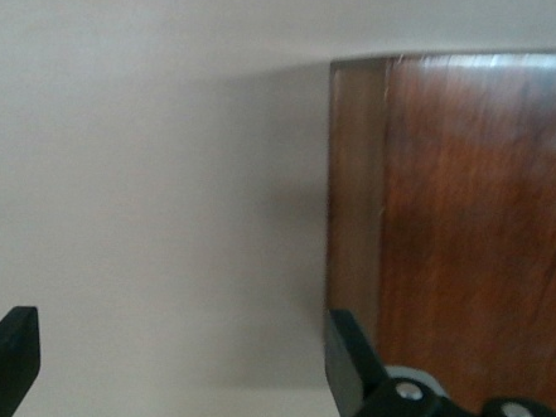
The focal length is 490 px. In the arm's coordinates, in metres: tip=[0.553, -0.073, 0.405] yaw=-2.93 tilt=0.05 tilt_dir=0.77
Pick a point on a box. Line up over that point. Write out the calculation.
Box: pixel (487, 246)
Spot straight below the gripper: (221, 161)
Gap right in the picture ≈ 0.205 m
Gap up in the picture ≈ -0.035 m
Picture right, in the arm's axes = (cos(yaw), sin(yaw)) = (cos(-2.93), sin(-2.93)) = (-0.978, -0.210)
Picture up, in the arm's axes = (-sin(yaw), cos(yaw)) = (0.210, -0.978)
Move = gap right × picture right + gap up × picture up = 0.205 × (-0.978, -0.210) + (-0.035) × (0.210, -0.978) = (-0.208, -0.009) m
New position = tip + move = (0.553, -0.073) + (-0.208, -0.009) = (0.345, -0.082) m
Length of the move = √((-0.208)² + (-0.009)²) = 0.208 m
Lined up before moving (within 0.02 m)? 0.208 ≥ 0.02, so no
